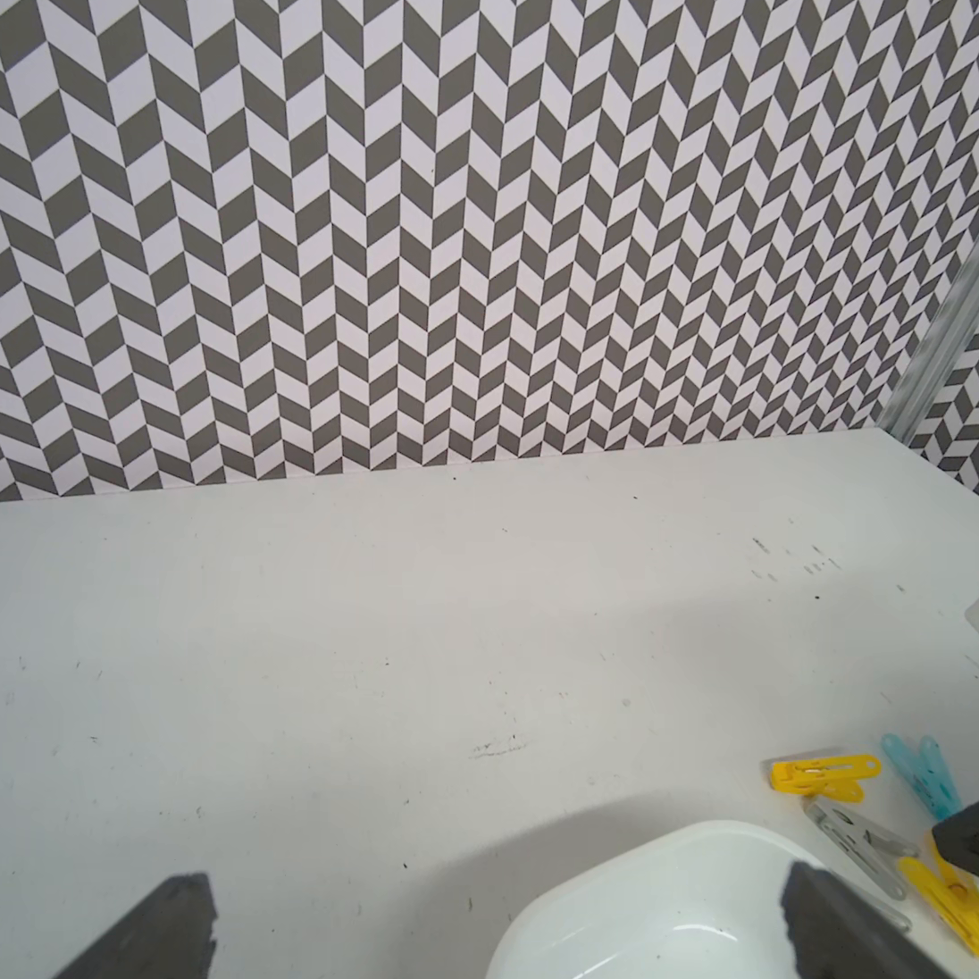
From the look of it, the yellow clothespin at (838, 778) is 0.353 m from the camera.
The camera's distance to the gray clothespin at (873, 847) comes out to 0.329 m.
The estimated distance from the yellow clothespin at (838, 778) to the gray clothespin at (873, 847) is 0.036 m.
